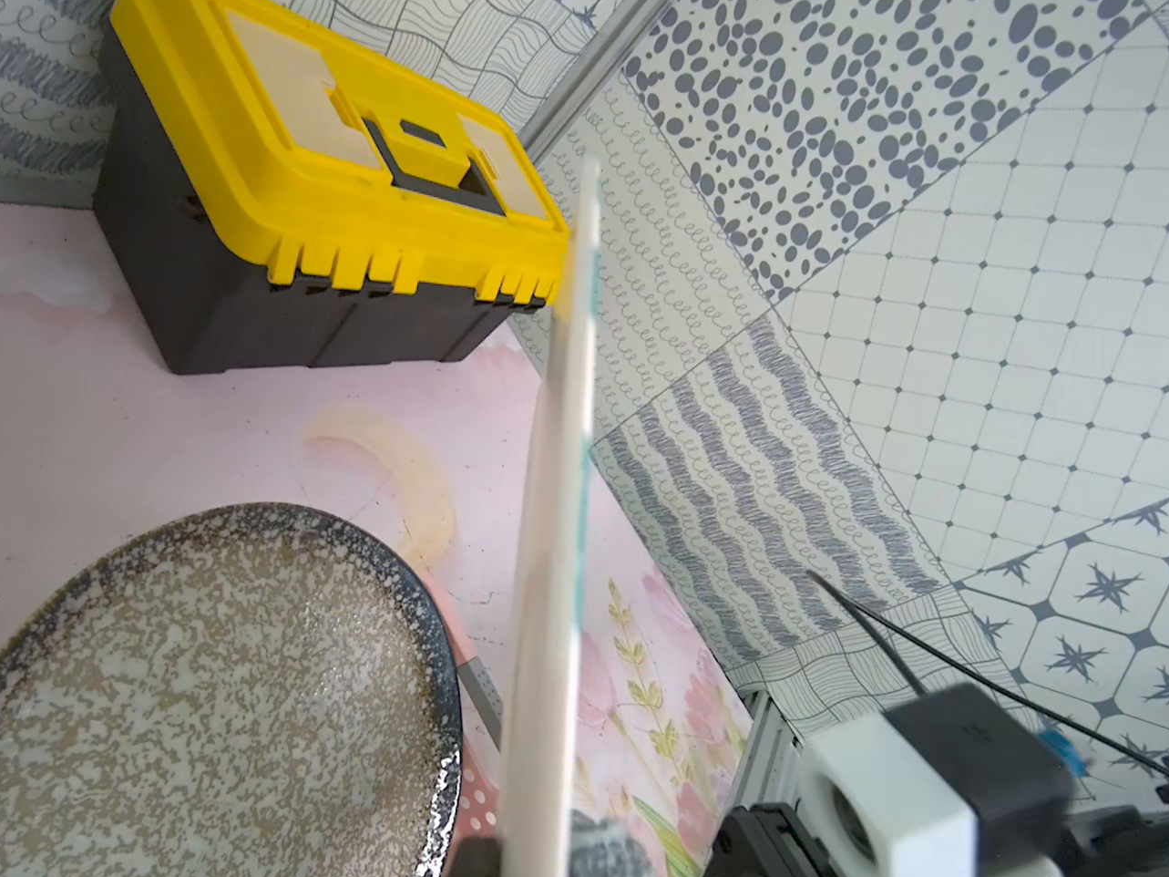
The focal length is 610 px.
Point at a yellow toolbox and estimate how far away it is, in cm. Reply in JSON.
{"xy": [330, 216], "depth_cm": 35.9}
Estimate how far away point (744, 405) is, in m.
0.750
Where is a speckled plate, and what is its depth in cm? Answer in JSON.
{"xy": [171, 843], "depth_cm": 25.8}
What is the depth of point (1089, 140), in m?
0.532
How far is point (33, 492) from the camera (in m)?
0.342
